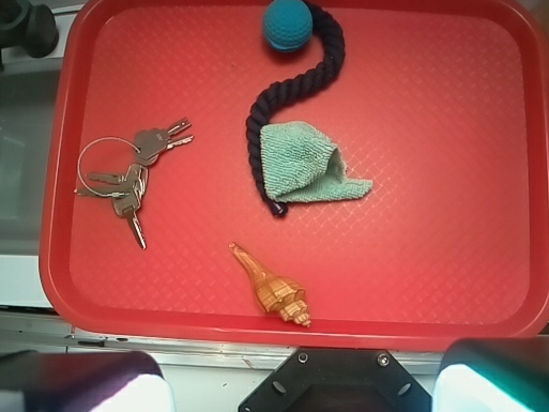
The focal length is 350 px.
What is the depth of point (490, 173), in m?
0.284
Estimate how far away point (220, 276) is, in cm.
28.6
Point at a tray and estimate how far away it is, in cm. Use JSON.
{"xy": [479, 198], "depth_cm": 28.3}
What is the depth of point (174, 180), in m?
0.293
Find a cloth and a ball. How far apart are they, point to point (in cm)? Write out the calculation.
Cloth: at (306, 166), depth ≈ 25.1 cm
Ball: at (288, 24), depth ≈ 27.0 cm
Gap across the image ≈ 11.9 cm
Depth gap = 27.0 - 25.1 = 1.9 cm
Straight-line distance = √(gap across the image² + depth gap²) = √(11.9² + 1.9²) = 12.1 cm
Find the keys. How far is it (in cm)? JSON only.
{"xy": [127, 177], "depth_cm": 29.3}
